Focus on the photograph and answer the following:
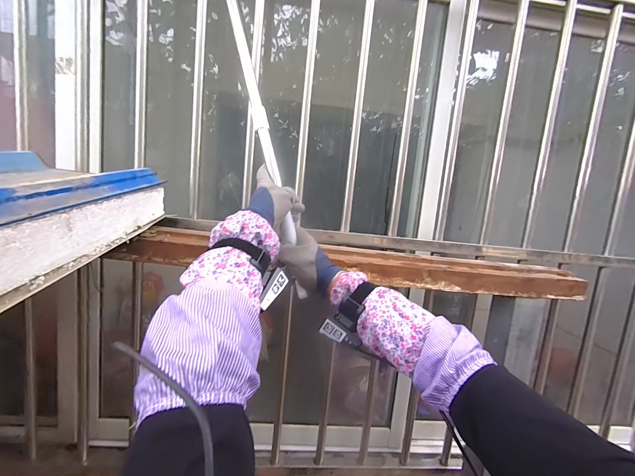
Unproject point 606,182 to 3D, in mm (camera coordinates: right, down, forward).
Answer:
(803, -154, 753)

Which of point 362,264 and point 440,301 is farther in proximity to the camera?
point 440,301

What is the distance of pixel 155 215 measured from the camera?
578mm

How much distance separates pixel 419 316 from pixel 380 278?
0.624 ft

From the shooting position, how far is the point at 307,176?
753mm

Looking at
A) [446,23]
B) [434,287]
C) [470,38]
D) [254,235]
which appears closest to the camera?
[254,235]

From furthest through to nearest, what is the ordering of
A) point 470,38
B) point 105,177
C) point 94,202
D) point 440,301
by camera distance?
point 440,301, point 470,38, point 105,177, point 94,202

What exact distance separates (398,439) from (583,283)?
0.66 metres

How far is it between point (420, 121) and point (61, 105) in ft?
3.08

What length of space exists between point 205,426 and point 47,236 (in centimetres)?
34.2

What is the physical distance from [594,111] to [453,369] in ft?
2.82

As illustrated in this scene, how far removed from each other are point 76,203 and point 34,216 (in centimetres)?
6.5

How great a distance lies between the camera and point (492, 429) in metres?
0.28

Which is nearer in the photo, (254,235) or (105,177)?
(254,235)

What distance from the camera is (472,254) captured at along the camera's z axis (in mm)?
720

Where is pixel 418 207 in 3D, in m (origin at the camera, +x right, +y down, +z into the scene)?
(0.291, -0.089, 0.783)

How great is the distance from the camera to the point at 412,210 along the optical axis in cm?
80.1

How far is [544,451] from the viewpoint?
0.25m

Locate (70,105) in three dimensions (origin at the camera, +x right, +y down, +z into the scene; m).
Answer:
(-0.630, -0.337, 0.690)

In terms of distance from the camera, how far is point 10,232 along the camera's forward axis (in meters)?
0.29

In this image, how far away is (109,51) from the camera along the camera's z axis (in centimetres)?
69.1

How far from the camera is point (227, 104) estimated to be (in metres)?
0.69
